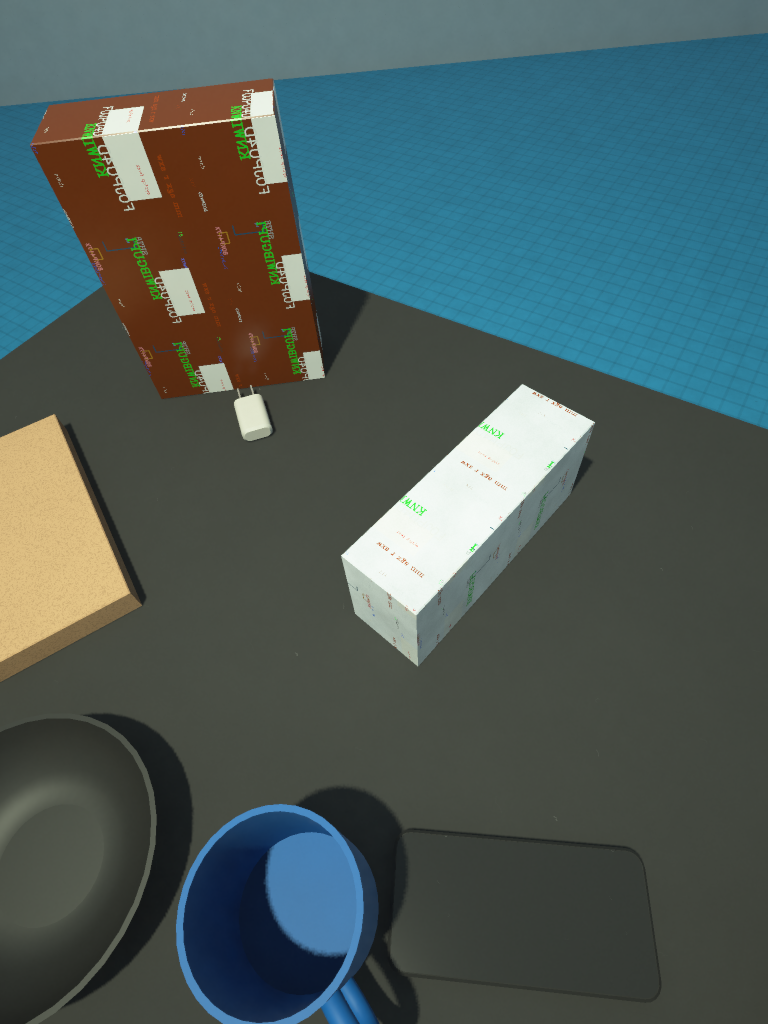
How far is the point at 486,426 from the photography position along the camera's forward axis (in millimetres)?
410

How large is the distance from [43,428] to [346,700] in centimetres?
37.1

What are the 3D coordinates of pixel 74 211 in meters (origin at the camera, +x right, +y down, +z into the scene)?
(-0.221, -0.215, 0.417)

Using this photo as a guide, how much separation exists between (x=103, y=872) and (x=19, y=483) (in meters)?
0.312

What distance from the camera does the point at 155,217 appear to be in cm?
42.8

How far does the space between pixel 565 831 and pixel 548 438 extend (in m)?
0.245

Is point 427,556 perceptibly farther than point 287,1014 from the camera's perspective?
Yes

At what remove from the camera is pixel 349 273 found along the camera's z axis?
174.5 centimetres

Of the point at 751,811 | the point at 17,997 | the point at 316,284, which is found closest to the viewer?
the point at 17,997

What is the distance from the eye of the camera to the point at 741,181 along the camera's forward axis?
6.228 feet

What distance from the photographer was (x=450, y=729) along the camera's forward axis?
0.380m

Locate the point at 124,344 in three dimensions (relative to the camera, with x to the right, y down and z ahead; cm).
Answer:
(-27.6, -17.8, 62.1)

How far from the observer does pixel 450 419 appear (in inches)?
20.97

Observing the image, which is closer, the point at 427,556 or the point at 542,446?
the point at 427,556

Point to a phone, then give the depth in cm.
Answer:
(522, 915), 31.6 cm

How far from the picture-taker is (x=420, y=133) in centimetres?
222.3

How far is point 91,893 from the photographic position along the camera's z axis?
33.7 cm

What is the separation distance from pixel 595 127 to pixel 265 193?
228.5cm
